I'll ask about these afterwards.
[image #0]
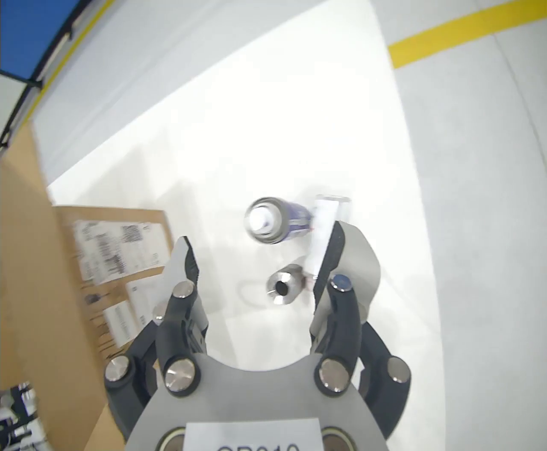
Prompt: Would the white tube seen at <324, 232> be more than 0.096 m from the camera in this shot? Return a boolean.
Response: True

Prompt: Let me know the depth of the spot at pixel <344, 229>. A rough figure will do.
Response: 0.10 m.

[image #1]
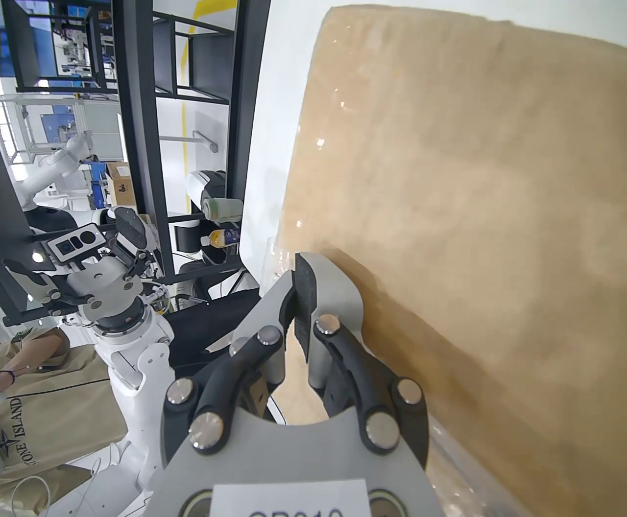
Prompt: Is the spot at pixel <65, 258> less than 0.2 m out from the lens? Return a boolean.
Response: False

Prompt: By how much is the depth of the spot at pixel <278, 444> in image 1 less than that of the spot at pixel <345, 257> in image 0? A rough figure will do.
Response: 0.04 m.

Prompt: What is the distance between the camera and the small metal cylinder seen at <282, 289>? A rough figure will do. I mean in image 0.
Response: 0.24 m.

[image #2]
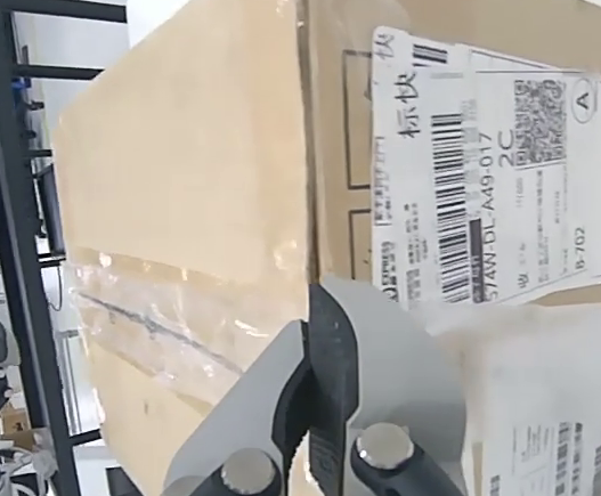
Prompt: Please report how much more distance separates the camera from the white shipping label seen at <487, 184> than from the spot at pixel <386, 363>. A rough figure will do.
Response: 0.07 m.

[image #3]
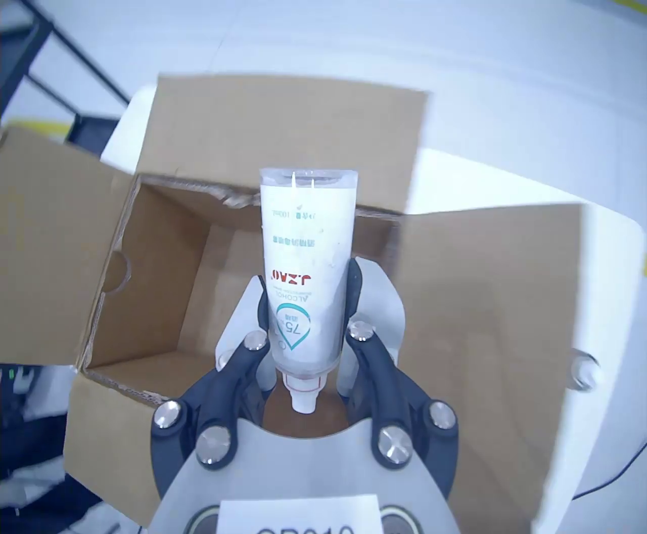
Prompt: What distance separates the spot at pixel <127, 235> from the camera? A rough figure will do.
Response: 0.28 m.

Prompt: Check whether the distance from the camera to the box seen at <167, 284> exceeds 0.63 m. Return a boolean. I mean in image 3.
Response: False

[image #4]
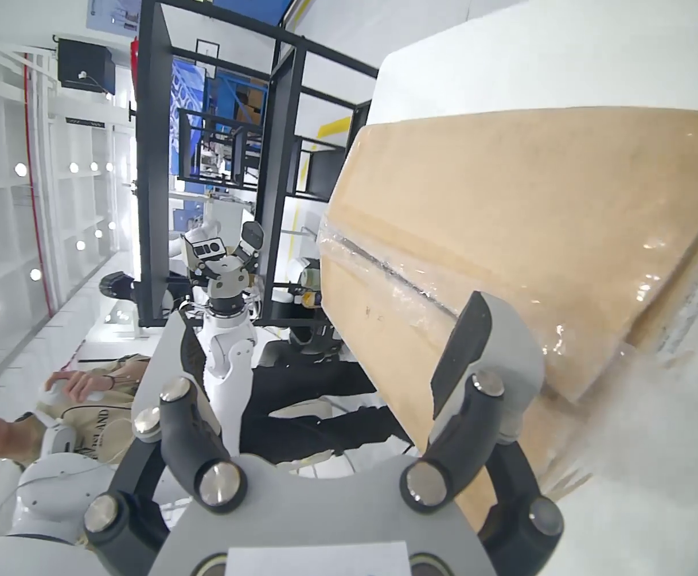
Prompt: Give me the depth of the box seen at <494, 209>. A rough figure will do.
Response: 0.16 m.

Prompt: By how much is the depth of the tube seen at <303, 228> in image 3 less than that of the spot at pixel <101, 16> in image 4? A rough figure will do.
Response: 1.78 m.

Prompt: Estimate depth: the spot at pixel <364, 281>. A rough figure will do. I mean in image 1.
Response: 0.12 m.

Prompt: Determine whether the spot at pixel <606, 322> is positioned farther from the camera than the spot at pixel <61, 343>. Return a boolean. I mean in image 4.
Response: False

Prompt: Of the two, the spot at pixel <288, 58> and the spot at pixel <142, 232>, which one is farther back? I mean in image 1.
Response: The spot at pixel <288, 58>.

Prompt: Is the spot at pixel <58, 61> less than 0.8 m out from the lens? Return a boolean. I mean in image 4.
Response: False

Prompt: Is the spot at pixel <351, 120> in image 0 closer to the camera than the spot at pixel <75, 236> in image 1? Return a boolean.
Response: True

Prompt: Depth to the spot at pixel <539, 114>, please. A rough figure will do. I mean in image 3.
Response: 1.01 m.

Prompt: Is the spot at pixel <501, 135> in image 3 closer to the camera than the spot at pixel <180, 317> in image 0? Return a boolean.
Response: False

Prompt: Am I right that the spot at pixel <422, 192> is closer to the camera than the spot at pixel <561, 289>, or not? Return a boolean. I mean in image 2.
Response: True

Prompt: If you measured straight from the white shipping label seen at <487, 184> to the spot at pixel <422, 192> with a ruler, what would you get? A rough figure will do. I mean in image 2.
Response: 0.03 m.

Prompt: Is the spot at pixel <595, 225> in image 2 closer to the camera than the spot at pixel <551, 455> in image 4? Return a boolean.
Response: False

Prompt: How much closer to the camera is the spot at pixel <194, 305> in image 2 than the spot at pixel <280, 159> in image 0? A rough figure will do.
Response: 0.08 m.

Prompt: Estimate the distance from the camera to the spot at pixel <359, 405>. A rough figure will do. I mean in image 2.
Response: 0.09 m.

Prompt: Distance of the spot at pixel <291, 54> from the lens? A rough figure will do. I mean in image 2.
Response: 0.13 m.

